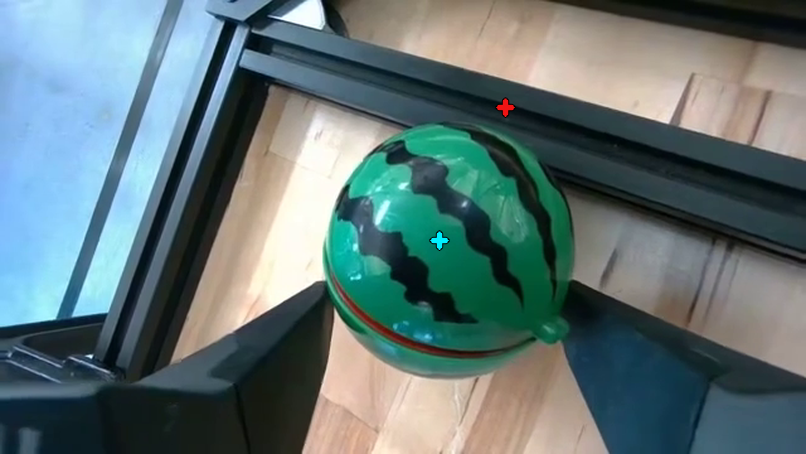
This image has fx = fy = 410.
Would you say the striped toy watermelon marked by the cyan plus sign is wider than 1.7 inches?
Yes
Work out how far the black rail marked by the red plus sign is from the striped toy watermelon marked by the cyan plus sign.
They're about 2.3 inches apart.
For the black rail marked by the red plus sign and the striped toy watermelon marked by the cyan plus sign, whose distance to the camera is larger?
The black rail is the farther one.
